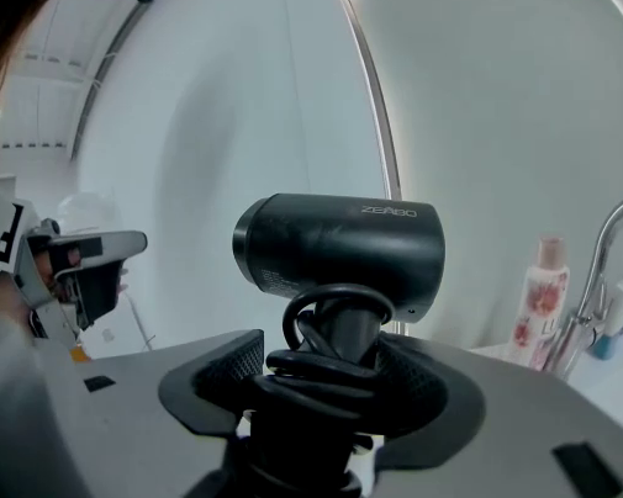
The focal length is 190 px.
In this photo, does the barrel at 338,245 lie less than 2.4 in from the point the shot was taken from? Answer in JSON.
Answer: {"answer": false}
If you measured from the camera, would the spot at pixel 418,153 or the spot at pixel 297,122 be closer? Answer in JSON.
Answer: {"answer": "spot at pixel 297,122"}
The spot at pixel 333,75 or the spot at pixel 241,102, farther from camera? Answer in JSON.
Answer: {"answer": "spot at pixel 241,102"}
What's the depth of the spot at pixel 269,104 in this frame (inches)? Answer in JSON.
Answer: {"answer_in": 10.0}
The spot at pixel 454,160 vs the spot at pixel 302,228: is the first one farther from the camera? Answer in JSON.
Answer: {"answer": true}
